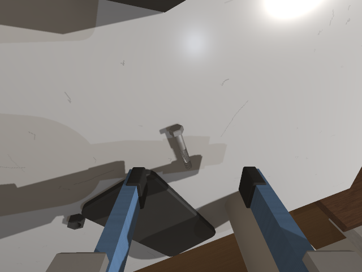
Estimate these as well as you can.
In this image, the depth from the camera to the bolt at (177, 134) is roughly 11.4 cm.
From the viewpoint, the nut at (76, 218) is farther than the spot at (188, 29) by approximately 5.6 cm.
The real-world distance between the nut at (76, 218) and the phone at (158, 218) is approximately 7.4 cm.
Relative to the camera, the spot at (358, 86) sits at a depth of 13.8 cm.
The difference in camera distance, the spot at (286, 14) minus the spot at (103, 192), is -4.4 cm.
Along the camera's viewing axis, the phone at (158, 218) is 16.7 cm out.
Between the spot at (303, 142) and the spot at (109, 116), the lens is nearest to the spot at (109, 116).
